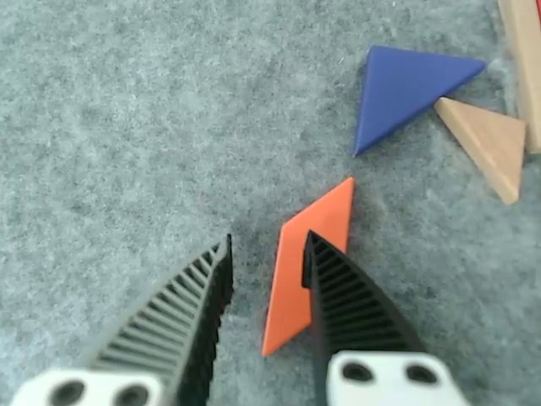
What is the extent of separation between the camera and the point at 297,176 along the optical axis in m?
0.159

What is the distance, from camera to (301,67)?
169mm

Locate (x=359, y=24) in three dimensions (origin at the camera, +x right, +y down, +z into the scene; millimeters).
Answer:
(40, -80, 171)

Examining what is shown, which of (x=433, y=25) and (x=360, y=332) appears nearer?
(x=360, y=332)

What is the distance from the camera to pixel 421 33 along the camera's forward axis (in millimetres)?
167

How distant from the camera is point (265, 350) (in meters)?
0.136

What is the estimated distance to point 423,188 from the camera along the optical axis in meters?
0.154

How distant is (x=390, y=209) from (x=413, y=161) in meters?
0.022

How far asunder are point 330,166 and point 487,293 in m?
0.076

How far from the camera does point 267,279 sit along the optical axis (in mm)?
152

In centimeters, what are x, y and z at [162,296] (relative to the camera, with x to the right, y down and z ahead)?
(-2.9, 2.5, 10.2)

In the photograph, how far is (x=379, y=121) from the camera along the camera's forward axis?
0.502ft

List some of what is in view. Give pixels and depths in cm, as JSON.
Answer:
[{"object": "orange parallelogram", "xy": [292, 266], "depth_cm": 14.2}]

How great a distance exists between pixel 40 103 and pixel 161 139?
0.201ft

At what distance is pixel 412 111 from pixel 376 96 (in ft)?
0.050

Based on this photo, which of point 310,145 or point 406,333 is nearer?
point 406,333

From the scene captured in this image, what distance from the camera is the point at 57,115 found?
17.4 centimetres

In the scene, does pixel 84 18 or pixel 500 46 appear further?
pixel 84 18
